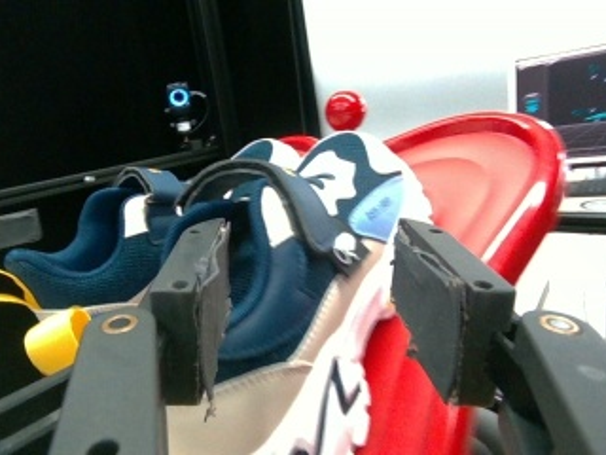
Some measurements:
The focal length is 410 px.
Please report the distance between the lens and point (27, 88). In centimetres, please. Answer in JSON. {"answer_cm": 101.2}
What's the distance from my viewpoint to point (175, 279)? In centimetres, please. Answer in JSON. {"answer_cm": 7.4}
Need depth of point (61, 209) from the camera. In centimetres, please. Answer in JSON. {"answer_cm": 107.3}
Of point (173, 146) and point (504, 215), which has the smaller depth? Answer in JSON. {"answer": "point (504, 215)"}
Which is closer: point (440, 42), point (347, 372)? Answer in JSON. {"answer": "point (347, 372)"}
